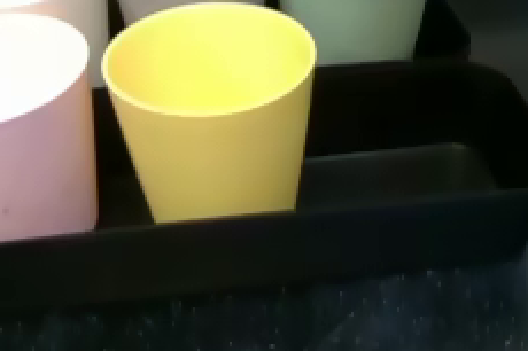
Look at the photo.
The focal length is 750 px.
To back away from the black tray seen at x=435, y=159, should the gripper move toward the right or left side of the image? left
Should a planner that only sees the left half of the picture be able to grasp the black tray seen at x=435, y=159? no
